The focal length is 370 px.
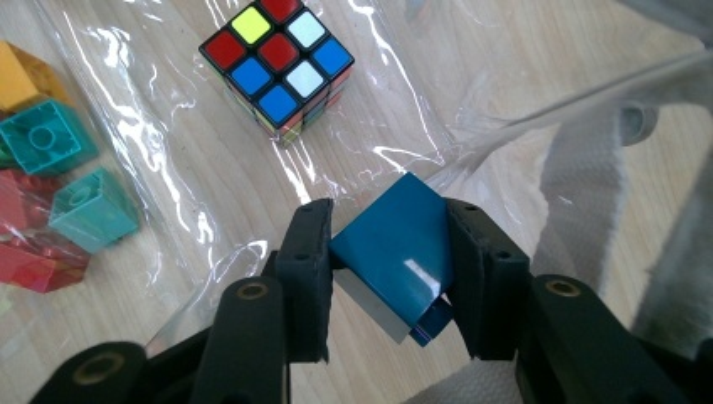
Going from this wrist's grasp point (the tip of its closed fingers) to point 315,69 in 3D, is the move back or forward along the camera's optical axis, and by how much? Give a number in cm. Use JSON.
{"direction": "forward", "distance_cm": 7.2}

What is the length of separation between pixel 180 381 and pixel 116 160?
0.208 m

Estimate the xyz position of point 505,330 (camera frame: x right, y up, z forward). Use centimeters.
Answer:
(3.1, -2.6, 7.5)

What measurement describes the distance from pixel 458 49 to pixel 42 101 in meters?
0.254

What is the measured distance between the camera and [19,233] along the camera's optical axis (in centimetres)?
18.9

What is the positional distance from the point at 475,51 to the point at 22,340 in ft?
1.123

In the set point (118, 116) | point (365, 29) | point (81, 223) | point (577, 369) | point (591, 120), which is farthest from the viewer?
point (591, 120)

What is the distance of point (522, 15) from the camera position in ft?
0.863

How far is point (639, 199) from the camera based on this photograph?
27.6 centimetres

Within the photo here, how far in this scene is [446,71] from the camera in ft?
0.835

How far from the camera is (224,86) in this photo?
0.233m

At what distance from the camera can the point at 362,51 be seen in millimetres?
246

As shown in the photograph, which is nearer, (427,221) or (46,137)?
(427,221)

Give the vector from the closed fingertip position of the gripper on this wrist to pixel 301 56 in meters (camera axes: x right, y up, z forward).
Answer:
(-0.036, 0.082, 0.071)

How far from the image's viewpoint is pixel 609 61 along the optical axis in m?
0.273

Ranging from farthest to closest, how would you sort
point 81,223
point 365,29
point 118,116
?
point 365,29, point 118,116, point 81,223

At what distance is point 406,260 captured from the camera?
3.70 inches

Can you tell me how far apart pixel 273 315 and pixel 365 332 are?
0.643ft

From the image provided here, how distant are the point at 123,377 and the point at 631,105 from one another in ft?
1.133

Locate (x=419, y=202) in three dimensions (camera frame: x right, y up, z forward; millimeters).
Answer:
(19, 0, 107)

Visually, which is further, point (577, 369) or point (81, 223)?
point (81, 223)

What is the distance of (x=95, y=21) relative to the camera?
222mm

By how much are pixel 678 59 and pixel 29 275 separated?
0.455 m

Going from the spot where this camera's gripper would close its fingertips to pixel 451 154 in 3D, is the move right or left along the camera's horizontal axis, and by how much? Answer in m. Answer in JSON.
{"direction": "right", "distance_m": 0.058}

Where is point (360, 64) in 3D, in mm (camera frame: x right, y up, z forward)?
(4, 93, 245)

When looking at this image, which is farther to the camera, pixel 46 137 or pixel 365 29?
pixel 365 29

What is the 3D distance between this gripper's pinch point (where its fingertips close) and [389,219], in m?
0.012
